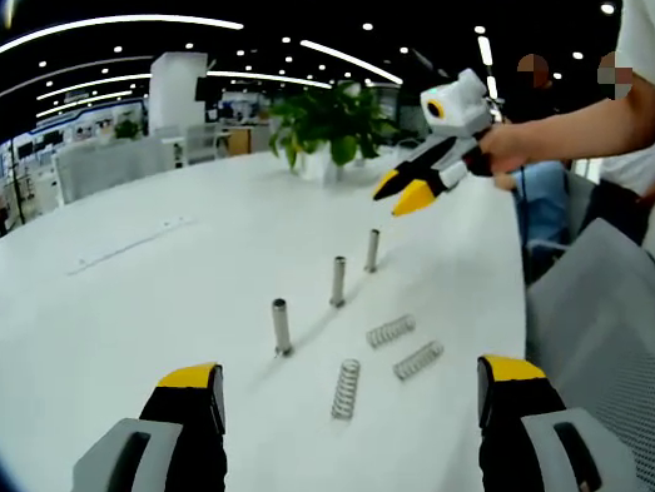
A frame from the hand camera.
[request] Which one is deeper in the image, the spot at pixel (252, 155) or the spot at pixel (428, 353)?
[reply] The spot at pixel (252, 155)
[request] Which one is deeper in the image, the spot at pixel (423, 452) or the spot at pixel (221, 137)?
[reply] The spot at pixel (221, 137)
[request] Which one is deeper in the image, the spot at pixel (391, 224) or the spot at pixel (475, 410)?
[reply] The spot at pixel (391, 224)
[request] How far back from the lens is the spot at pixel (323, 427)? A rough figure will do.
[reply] 16 cm
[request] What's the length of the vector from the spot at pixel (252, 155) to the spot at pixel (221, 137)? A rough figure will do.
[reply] 216 cm
